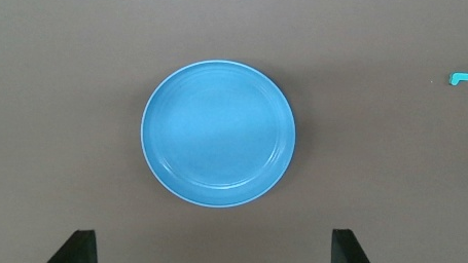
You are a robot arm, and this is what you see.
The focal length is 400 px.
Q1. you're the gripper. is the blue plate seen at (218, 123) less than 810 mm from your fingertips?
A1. Yes

